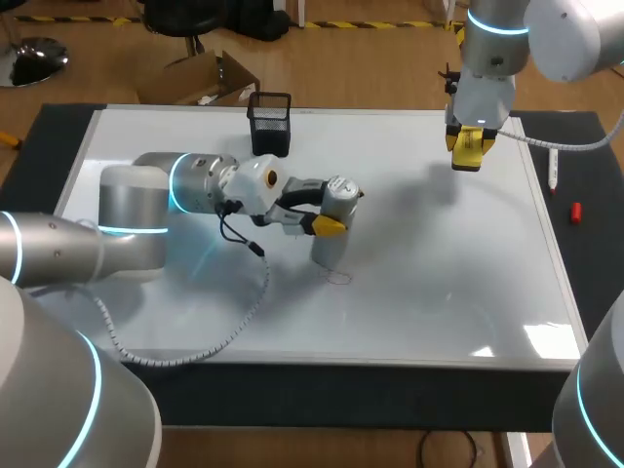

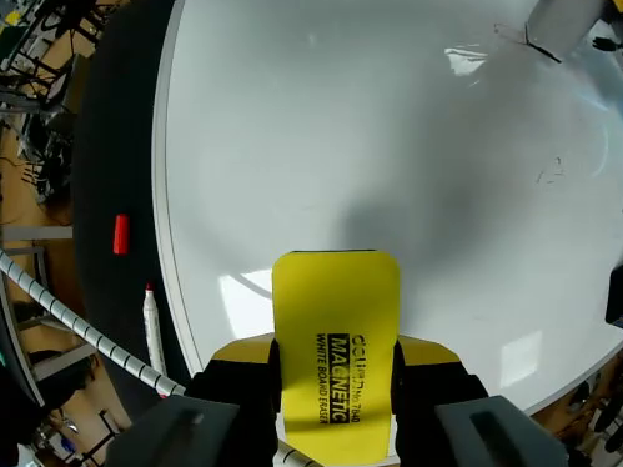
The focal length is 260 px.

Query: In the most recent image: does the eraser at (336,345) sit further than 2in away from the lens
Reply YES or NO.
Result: YES
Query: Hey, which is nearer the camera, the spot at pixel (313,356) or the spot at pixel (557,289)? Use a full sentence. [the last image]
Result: Between the spot at pixel (557,289) and the spot at pixel (313,356), the nearer to the camera turns out to be the spot at pixel (313,356).
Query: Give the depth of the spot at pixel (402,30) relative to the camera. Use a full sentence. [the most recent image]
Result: The estimated depth of the spot at pixel (402,30) from the camera is 6.9in.
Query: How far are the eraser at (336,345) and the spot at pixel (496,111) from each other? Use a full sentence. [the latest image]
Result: The eraser at (336,345) and the spot at pixel (496,111) sit about 8.8in from each other.
